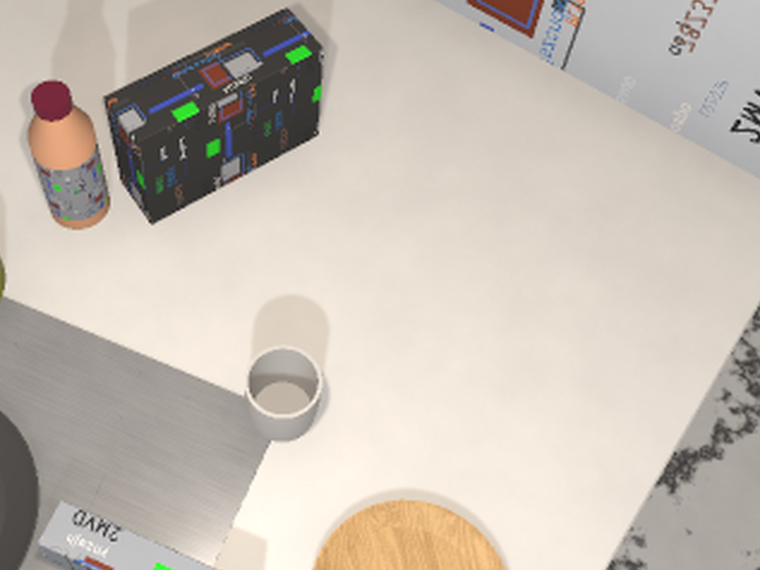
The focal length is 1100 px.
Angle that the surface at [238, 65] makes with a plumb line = 90°
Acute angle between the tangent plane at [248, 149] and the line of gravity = 0°
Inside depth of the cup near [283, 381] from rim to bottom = 5.6 centimetres
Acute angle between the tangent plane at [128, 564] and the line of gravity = 90°
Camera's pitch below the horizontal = 62°
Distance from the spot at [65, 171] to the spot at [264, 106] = 17.2 centimetres
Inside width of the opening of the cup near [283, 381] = 5.2 centimetres
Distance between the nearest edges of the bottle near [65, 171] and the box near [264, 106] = 1.5 centimetres
